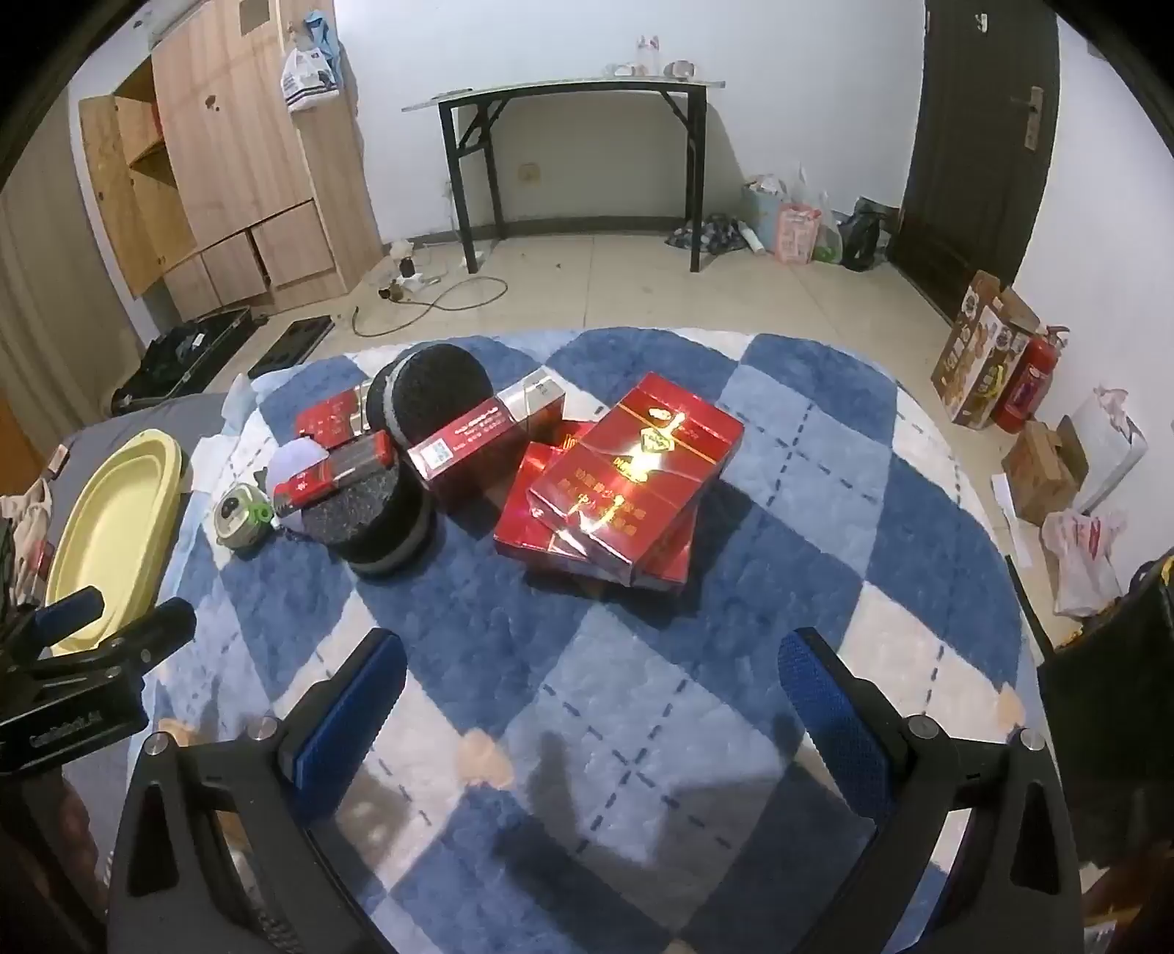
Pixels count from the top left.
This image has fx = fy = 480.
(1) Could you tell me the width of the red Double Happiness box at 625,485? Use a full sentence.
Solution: The red Double Happiness box at 625,485 is roughly 6.5 cm across.
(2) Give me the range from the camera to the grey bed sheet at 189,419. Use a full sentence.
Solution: The grey bed sheet at 189,419 has a depth from the camera of 50.1 cm.
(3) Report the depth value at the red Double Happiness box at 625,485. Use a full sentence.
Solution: In this image, the depth of the red Double Happiness box at 625,485 is roughly 22.8 cm.
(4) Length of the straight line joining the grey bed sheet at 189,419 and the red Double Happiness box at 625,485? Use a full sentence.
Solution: distance from the grey bed sheet at 189,419 to the red Double Happiness box at 625,485 is roughly 64.8 cm
